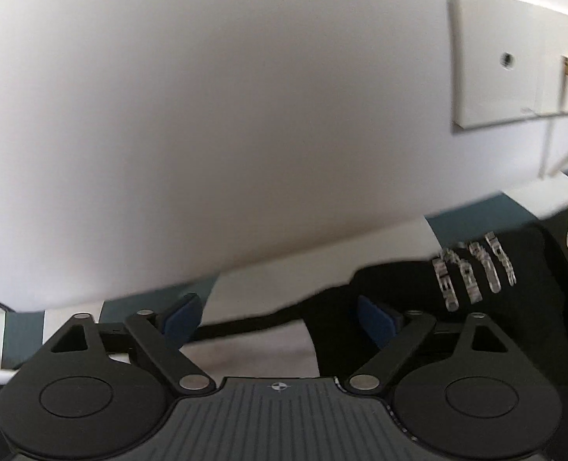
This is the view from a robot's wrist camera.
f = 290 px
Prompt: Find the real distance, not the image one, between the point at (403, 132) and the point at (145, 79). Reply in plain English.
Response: Just about 152 millimetres.

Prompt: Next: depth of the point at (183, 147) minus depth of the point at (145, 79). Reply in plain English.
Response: About 31 millimetres.

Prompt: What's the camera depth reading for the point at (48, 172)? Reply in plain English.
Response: Roughly 142 millimetres from the viewpoint.

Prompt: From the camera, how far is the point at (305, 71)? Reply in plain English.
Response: It's 132 millimetres away.

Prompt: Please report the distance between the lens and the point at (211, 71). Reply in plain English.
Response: 125 millimetres, roughly.

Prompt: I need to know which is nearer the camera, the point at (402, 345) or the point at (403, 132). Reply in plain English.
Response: Should be the point at (402, 345).

